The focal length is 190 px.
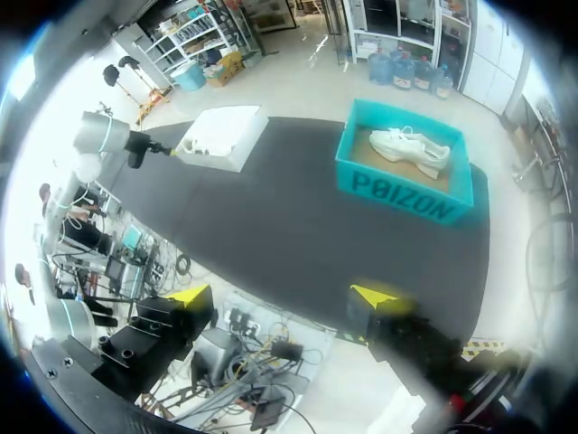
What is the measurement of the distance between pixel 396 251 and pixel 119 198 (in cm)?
167.8

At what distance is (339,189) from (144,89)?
5345mm

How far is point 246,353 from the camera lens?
1.023 meters

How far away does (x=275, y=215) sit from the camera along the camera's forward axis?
620 millimetres

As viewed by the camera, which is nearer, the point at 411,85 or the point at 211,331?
the point at 211,331

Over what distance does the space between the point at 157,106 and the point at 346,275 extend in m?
5.341

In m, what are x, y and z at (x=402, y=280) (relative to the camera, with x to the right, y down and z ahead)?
(0.338, 0.173, 0.444)

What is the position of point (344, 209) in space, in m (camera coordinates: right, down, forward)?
(0.188, -0.031, 0.562)

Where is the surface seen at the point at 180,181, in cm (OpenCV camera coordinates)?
(-50.3, -18.8, 82.8)

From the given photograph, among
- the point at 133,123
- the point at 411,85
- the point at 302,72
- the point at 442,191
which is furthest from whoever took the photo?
the point at 133,123

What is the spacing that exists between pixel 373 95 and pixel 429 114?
0.669 m

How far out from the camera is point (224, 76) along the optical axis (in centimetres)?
242.3

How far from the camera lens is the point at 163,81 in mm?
3198

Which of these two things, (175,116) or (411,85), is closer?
(411,85)

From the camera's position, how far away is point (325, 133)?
67.4cm

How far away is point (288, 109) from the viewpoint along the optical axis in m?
1.840

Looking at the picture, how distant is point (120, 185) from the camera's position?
1103mm

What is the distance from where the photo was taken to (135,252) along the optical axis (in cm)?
169.9

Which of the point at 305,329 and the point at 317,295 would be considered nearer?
the point at 317,295

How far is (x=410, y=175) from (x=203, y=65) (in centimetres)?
444.8

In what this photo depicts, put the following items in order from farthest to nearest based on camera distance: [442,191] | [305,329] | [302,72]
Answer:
1. [302,72]
2. [305,329]
3. [442,191]

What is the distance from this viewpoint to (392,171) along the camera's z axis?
21.51 inches

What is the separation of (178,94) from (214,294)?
427.3cm
